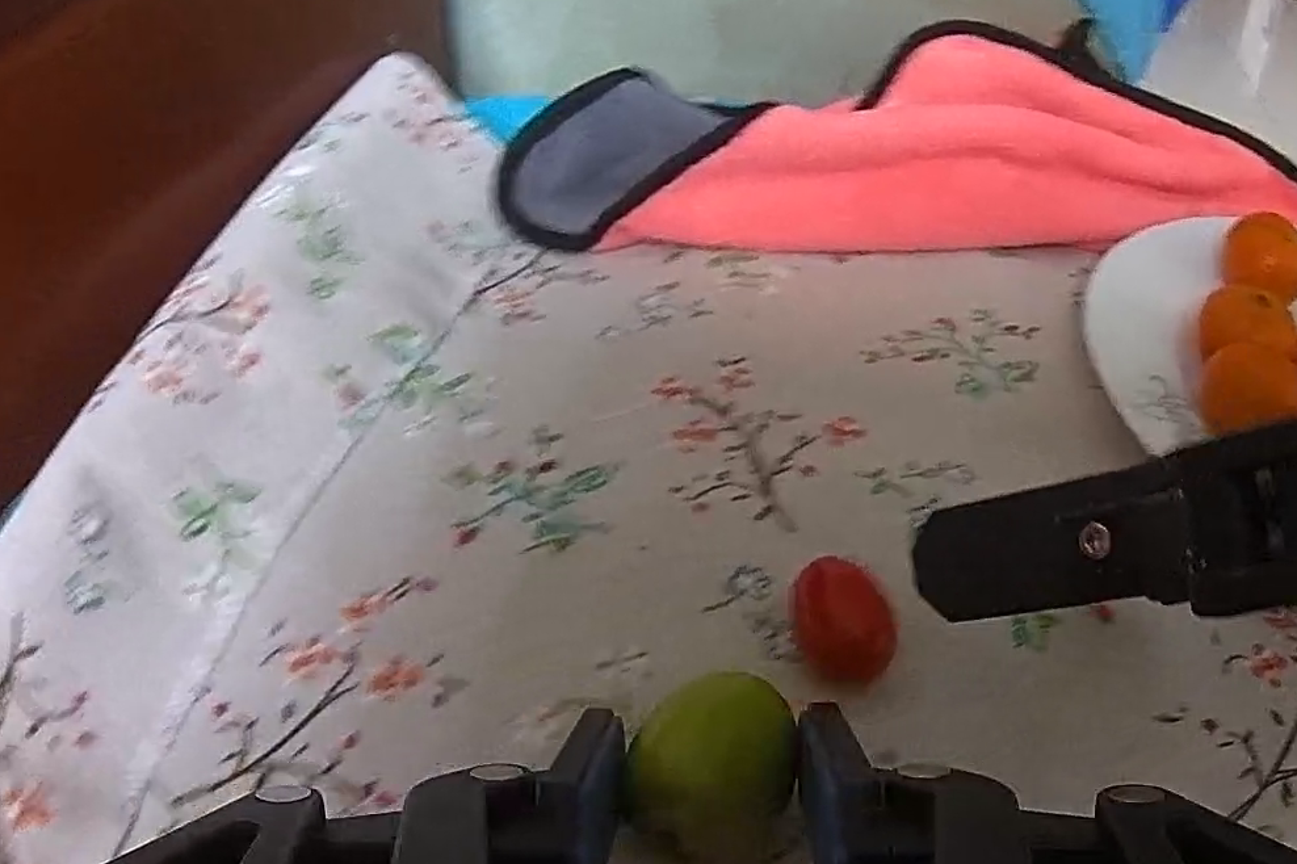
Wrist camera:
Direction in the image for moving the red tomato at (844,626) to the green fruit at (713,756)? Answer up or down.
down
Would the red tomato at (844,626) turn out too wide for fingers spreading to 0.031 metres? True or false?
false
